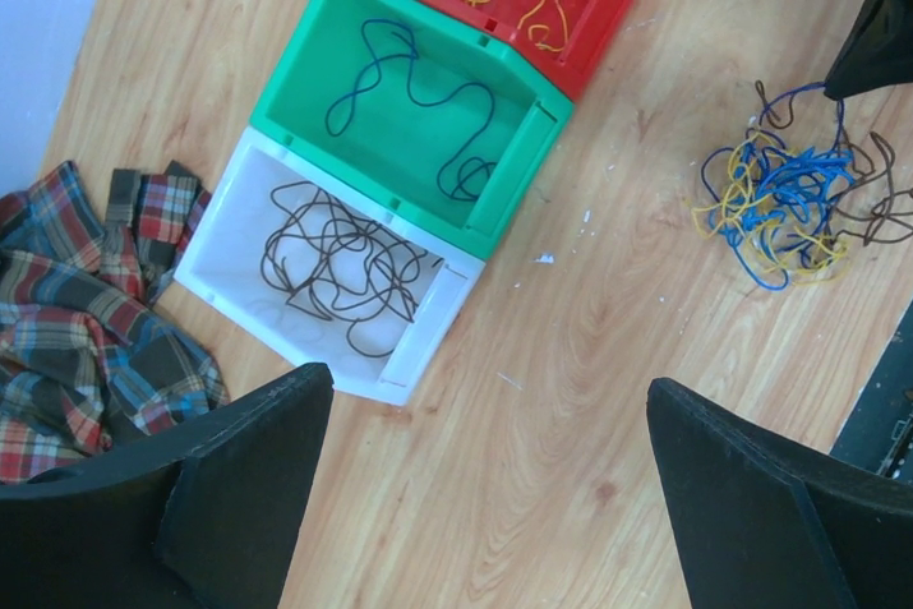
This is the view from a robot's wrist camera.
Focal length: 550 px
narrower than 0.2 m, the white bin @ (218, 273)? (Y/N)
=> Y
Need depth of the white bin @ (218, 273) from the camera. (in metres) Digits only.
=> 0.400
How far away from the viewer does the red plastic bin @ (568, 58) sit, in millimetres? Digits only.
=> 352
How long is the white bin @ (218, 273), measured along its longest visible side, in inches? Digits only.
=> 7.3
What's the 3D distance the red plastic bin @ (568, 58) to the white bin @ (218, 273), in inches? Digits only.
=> 11.3
